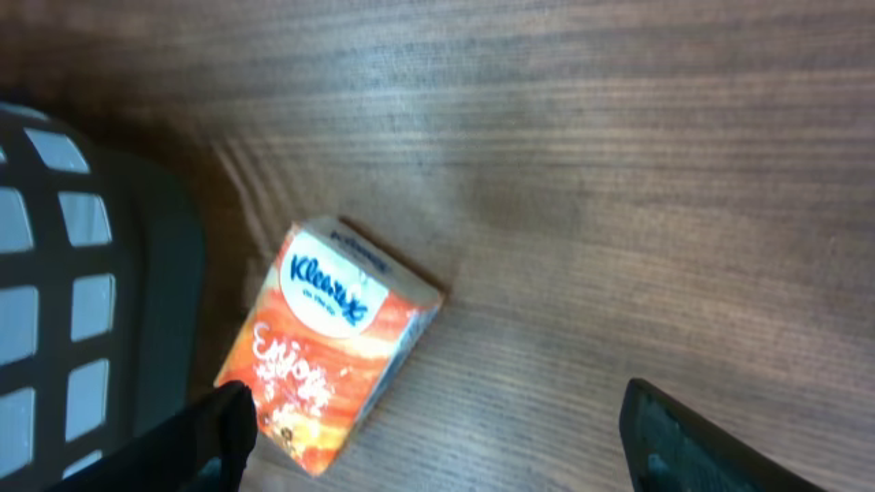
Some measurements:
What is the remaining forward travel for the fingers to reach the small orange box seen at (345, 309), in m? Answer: 0.044 meters from the fingertips.
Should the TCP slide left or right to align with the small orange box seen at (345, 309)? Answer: I'm going with left.
